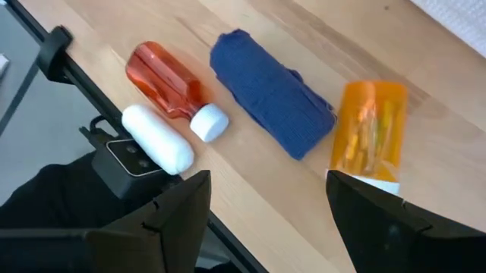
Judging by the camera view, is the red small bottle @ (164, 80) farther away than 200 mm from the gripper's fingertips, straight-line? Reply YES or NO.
NO
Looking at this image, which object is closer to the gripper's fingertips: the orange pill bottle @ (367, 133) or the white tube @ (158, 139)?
The orange pill bottle
